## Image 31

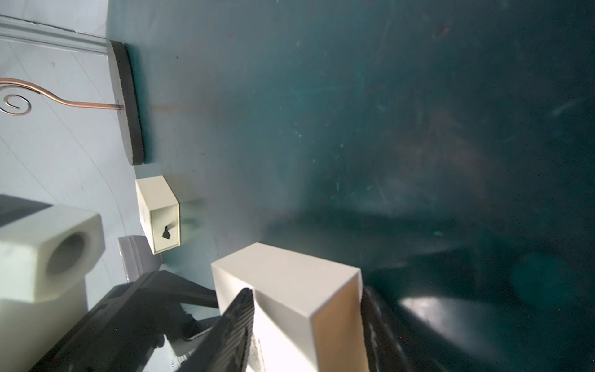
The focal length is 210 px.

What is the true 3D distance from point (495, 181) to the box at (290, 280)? about 8.5 cm
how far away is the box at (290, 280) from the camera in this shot about 9.9 cm
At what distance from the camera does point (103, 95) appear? about 56.6 cm
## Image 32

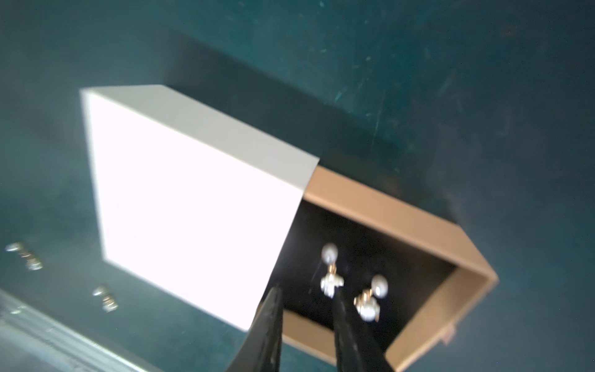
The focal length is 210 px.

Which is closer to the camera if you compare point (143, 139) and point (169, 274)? point (143, 139)
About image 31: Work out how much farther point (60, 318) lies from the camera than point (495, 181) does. about 4.6 cm
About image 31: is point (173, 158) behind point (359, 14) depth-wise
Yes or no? yes
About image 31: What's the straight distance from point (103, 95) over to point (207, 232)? about 60.7 cm
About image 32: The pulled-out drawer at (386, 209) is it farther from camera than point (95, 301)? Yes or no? no
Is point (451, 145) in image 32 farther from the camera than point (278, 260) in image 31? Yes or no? no
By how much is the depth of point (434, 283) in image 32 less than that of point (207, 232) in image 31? 13.8 cm
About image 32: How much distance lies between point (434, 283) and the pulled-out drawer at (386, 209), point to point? about 4.2 cm
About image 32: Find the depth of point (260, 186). about 8.5 cm
